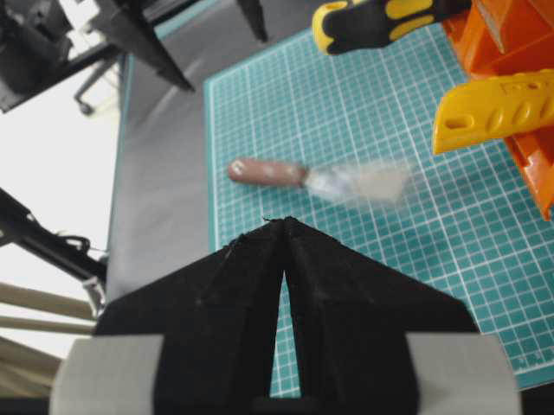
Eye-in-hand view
point [184, 15] distance to camera: 29 inches
point [346, 161] to point [184, 15] dist: 15 inches
point [331, 28] depth from viewpoint: 11 inches
point [419, 49] vs point [74, 114] closest: Point [419, 49]
extra depth of point [422, 54] over point [529, 337]: 6 inches
camera-to-point [346, 161] distance: 19 inches
